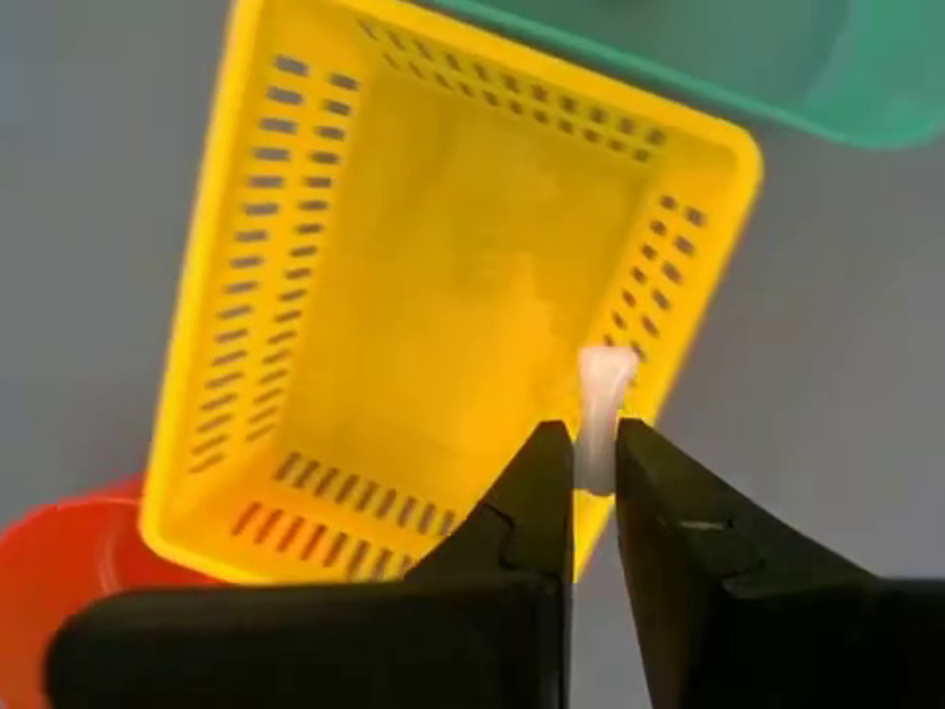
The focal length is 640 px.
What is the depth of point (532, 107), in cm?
16.4
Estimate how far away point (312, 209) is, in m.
0.186
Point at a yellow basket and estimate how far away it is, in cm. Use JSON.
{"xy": [471, 213], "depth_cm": 19.4}
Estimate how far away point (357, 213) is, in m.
0.197
